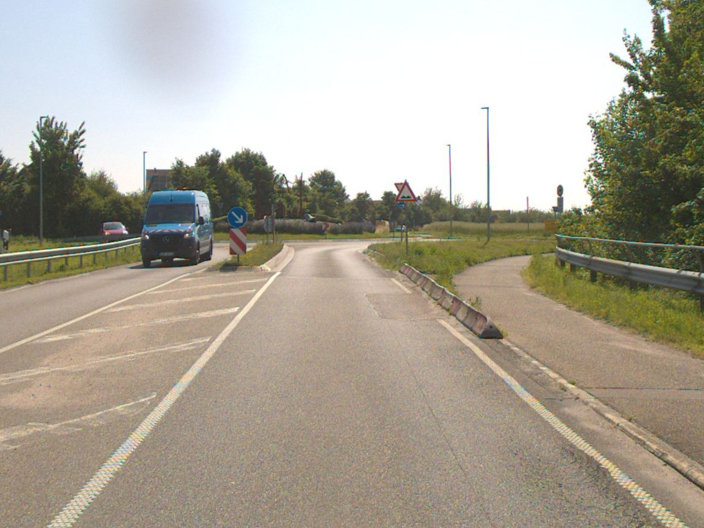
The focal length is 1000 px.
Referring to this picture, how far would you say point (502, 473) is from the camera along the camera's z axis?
20.6 feet

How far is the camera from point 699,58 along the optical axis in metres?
19.8

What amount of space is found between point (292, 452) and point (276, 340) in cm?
617

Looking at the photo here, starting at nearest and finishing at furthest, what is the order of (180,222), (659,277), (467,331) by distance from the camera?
(467,331)
(659,277)
(180,222)

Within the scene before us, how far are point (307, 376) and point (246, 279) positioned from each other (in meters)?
16.0

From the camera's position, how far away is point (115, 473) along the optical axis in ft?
20.2

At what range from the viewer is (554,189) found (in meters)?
68.4

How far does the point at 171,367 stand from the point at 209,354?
3.59 feet

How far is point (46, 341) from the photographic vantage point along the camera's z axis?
1274cm

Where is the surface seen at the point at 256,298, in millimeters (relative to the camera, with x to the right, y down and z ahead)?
(-1831, 628, 19170)

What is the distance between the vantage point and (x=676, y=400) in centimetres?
856

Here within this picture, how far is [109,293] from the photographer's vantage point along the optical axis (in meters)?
21.6

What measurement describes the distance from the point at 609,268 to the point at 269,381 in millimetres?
12743

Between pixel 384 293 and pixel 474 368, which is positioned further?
pixel 384 293

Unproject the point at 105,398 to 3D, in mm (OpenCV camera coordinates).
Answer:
(-2124, 1107, 8665)

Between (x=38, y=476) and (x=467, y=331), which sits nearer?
(x=38, y=476)

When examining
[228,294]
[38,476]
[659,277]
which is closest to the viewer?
[38,476]

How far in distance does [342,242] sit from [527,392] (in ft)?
190

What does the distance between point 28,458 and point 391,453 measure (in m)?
2.37

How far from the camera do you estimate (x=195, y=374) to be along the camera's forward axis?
9.93 meters

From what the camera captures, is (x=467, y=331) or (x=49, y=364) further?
(x=467, y=331)

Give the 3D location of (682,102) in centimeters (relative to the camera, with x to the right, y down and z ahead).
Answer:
(817, -380, 2463)

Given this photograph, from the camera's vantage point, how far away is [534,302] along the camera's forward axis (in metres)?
19.5
